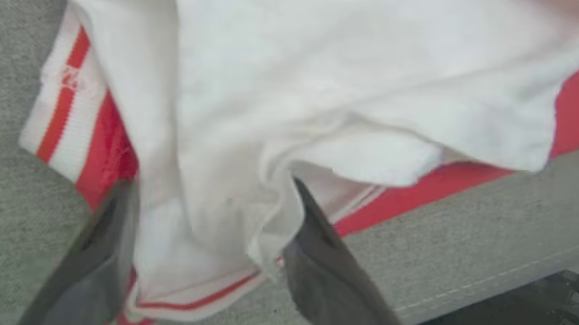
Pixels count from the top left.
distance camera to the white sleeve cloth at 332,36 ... 12.2cm
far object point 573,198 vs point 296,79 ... Point 573,198
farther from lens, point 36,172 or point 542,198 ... Point 542,198
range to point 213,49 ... 10.6cm
